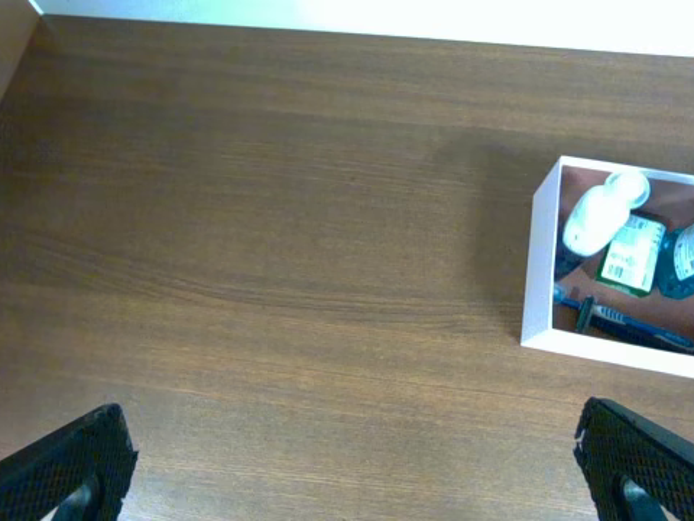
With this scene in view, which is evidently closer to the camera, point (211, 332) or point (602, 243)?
point (602, 243)

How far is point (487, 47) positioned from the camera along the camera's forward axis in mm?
657

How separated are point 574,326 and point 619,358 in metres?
0.061

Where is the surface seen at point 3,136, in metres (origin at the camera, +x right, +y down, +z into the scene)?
(-0.476, -0.172, 0.663)

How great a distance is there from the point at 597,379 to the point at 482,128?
0.338 metres

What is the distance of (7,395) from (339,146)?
486mm

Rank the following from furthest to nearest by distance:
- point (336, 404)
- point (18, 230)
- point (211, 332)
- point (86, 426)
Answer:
1. point (18, 230)
2. point (211, 332)
3. point (336, 404)
4. point (86, 426)

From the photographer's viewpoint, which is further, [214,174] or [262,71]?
[262,71]

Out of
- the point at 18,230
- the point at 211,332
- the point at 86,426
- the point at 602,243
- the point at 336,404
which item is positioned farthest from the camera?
the point at 18,230

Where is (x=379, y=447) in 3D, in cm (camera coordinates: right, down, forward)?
(3.4, 19.6, 48.8)

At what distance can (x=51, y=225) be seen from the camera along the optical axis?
0.609 meters

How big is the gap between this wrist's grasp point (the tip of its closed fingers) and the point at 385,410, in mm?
427

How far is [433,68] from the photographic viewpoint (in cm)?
65.1

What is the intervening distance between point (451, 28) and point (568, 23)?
0.155 meters

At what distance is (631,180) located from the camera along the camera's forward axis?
39.5cm

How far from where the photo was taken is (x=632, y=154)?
0.584 meters

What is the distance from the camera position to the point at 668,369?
1.529 feet

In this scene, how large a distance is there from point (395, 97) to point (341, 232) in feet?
0.692

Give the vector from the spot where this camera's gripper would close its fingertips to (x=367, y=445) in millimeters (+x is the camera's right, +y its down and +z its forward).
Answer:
(20, 159, 395)

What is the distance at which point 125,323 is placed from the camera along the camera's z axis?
1.825 ft

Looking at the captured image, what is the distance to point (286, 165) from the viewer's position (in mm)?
614

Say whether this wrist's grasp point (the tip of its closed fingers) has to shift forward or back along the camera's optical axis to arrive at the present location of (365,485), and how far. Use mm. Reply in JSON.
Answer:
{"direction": "forward", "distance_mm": 383}

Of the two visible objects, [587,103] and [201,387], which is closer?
[201,387]

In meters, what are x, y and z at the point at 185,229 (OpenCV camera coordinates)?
(-0.201, -0.039, 0.592)

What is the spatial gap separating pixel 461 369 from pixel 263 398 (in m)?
0.219

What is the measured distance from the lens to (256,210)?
594 millimetres

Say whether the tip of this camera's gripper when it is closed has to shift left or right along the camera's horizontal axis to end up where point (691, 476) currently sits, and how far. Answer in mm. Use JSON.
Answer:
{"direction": "right", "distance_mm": 46}
